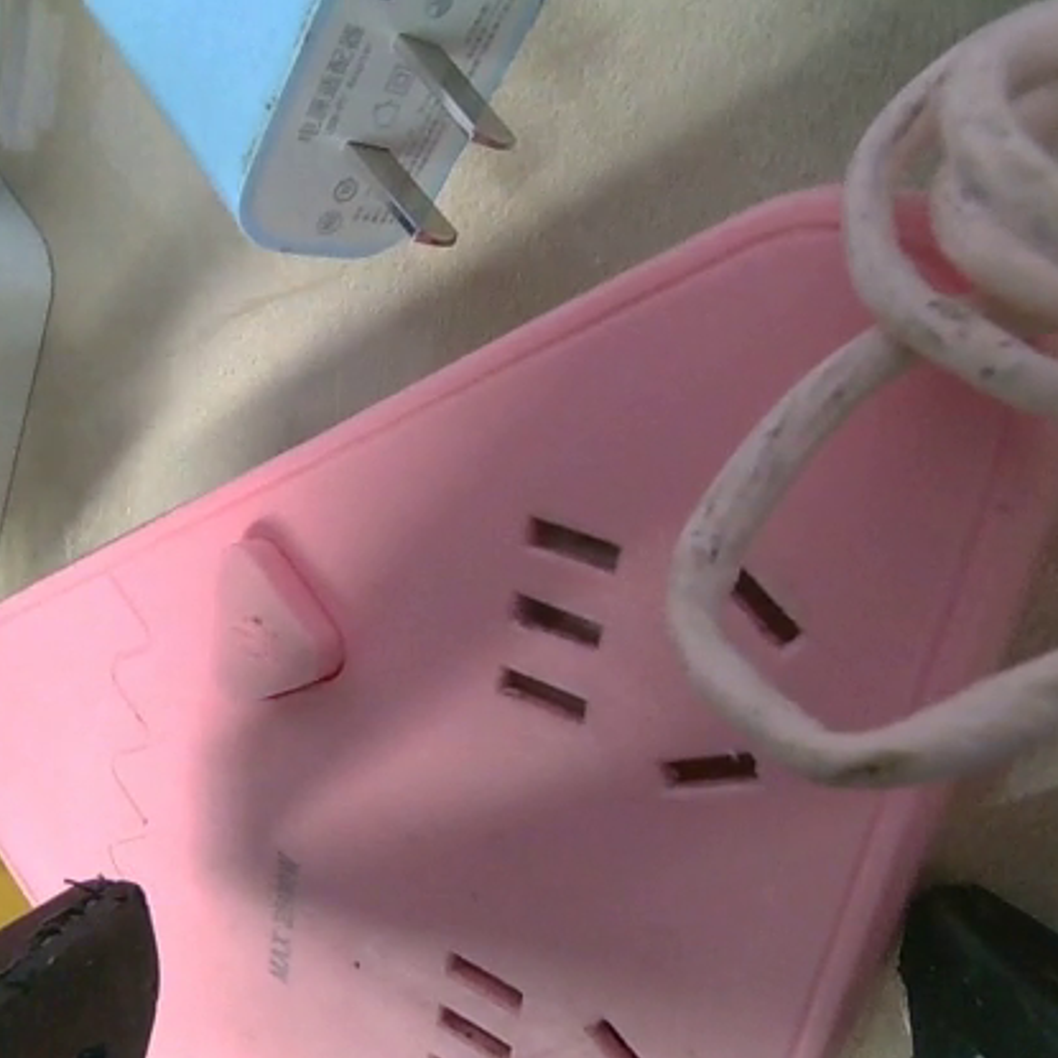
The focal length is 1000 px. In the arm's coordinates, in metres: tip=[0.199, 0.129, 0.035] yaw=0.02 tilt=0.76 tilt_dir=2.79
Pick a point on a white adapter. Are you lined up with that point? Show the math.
White adapter: at (327, 108)
Going straight down, the gripper lands at: (530, 941)
Error right in the image ≈ -0.031 m
Error up in the image ≈ 0.081 m
Image right, in the arm's axes = (cos(yaw), sin(yaw)) = (cos(0.02), sin(0.02)) = (1.000, 0.020)
Image up, in the arm's axes = (-sin(yaw), cos(yaw)) = (-0.020, 1.000)
Move = error right × image right + error up × image up = -0.031 × (1.000, 0.020) + 0.081 × (-0.020, 1.000) = (-0.033, 0.080) m
Target = tip + move = (0.199, 0.129) + (-0.033, 0.080) = (0.166, 0.209) m
Distance to move = √((-0.033)² + 0.080²) = 0.087 m
Lined up (within 0.02 m)? 0.087 ≥ 0.02, so no
